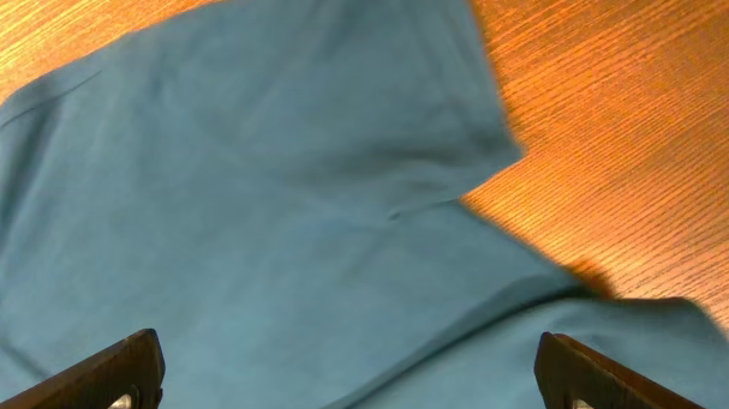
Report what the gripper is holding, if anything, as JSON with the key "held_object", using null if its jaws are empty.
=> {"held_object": null}
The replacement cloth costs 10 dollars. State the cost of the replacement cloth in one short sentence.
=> The replacement cloth costs 10 dollars.
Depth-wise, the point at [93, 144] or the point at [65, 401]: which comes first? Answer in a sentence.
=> Between the point at [65, 401] and the point at [93, 144], the nearer to the camera turns out to be the point at [65, 401].
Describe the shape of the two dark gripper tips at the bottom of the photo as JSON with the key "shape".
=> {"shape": "angular and tapered"}
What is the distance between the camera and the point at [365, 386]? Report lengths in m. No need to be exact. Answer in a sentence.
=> As far as I can tell, the point at [365, 386] is 0.24 meters from the camera.
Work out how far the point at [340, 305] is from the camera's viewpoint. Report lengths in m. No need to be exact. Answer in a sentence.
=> The point at [340, 305] has a depth from the camera of 0.24 meters.
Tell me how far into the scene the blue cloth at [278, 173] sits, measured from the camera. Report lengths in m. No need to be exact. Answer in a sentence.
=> The blue cloth at [278, 173] lies at roughly 0.25 meters from the camera.
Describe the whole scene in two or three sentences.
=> A blue-grey piece of fabric lies loosely spread, with some folds, on an orange-brown surface with a wood-like grain. Two dark gripper fingers reach in from the bottom corners of the view.
